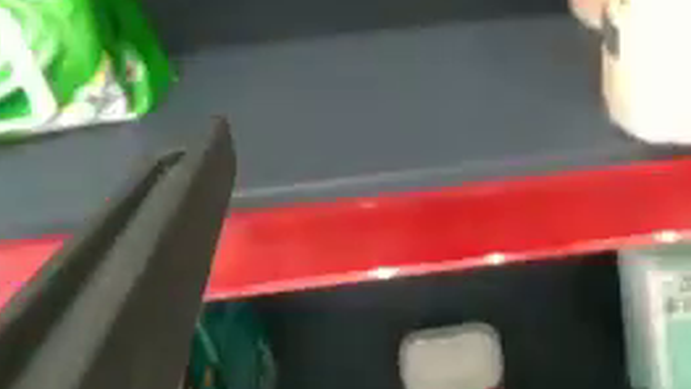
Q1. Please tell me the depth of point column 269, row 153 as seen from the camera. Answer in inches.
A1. 16.9 inches

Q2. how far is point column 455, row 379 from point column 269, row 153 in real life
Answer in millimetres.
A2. 345 millimetres

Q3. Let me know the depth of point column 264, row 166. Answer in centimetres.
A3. 42.1 centimetres

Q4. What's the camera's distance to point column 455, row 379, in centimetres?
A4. 70.1 centimetres

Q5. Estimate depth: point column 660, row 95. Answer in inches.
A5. 14.5 inches

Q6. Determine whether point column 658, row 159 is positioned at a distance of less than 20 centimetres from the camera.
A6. no

